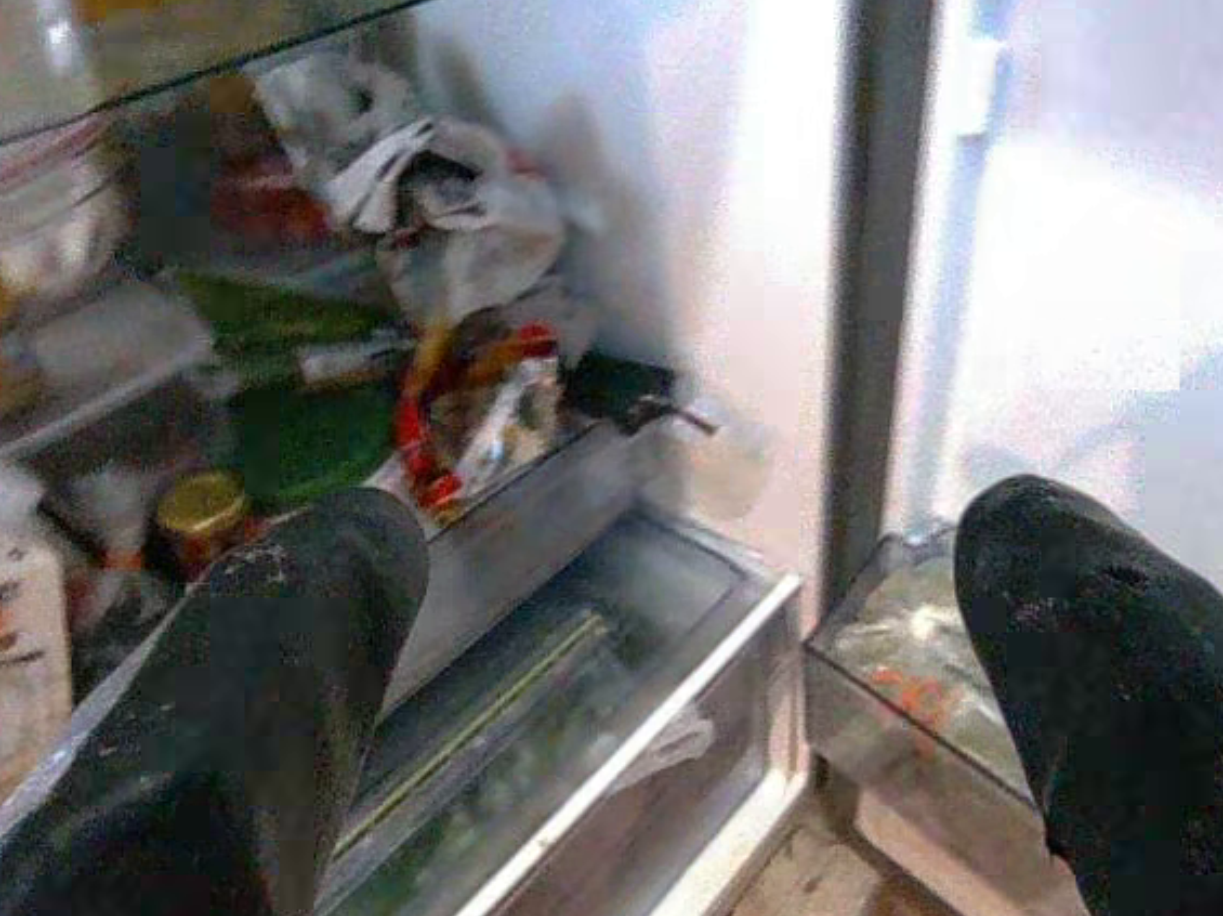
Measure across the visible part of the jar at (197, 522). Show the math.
Real span ≈ 3.8 cm
Edges: (169, 539), (244, 497)
Apparent span = sqrt((244 - 169)^2 + (539 - 497)^2) = 86 px
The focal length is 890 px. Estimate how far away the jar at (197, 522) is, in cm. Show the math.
Depth = focal length * real span / apparent span = 890 * 3.8 / 86 = 39.3 cm
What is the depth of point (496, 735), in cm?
55.0
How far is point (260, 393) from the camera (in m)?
0.456
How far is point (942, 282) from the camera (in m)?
0.397
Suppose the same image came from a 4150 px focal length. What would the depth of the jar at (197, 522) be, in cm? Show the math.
Depth = focal length * real span / apparent span = 4150 * 3.8 / 86 = 183.4 cm
